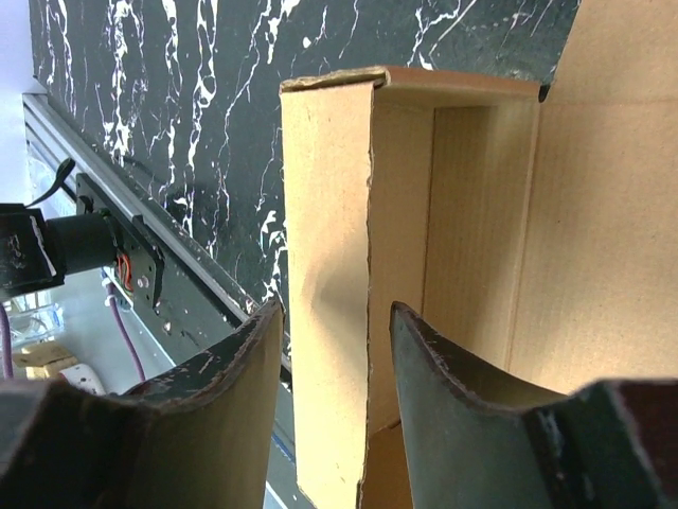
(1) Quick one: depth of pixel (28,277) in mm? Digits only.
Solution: 382
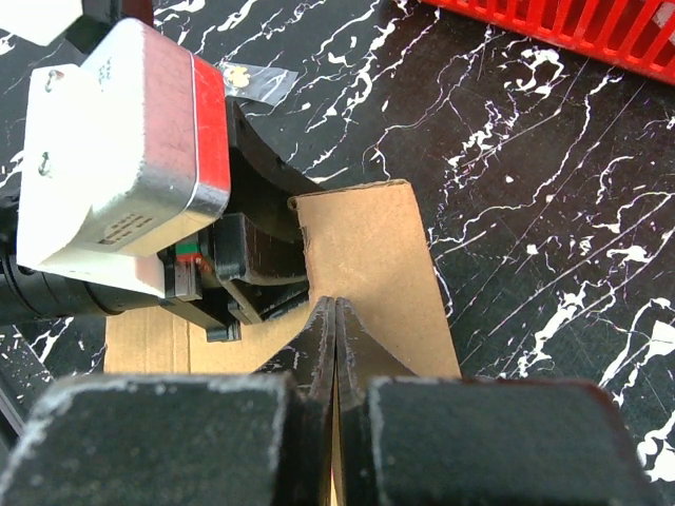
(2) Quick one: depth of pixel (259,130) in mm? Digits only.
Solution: 309
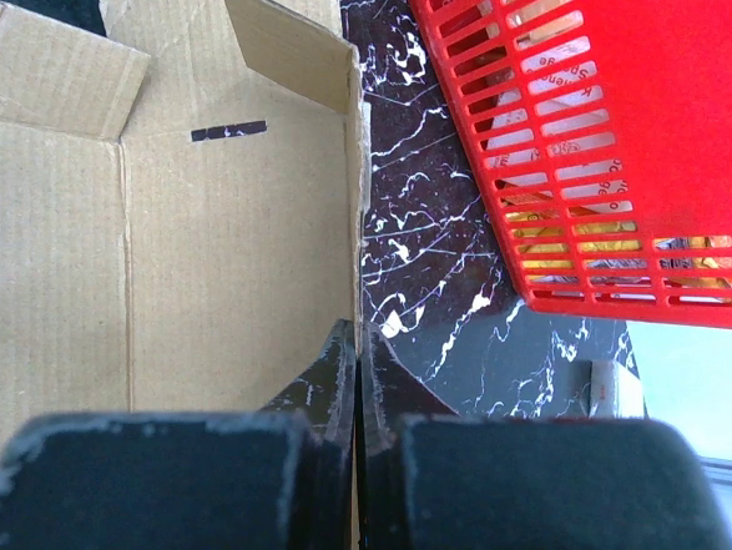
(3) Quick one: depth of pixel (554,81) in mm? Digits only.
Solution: 308
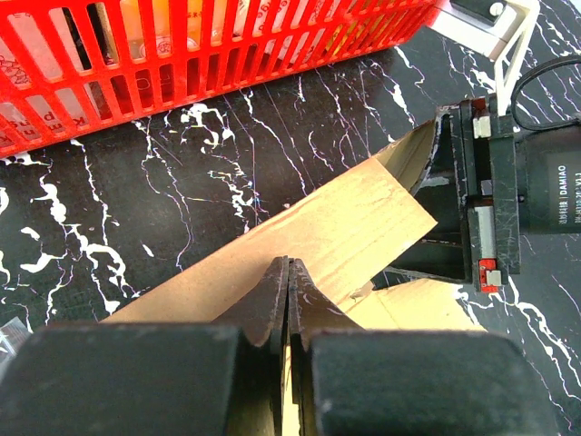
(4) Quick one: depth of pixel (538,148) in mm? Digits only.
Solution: 170
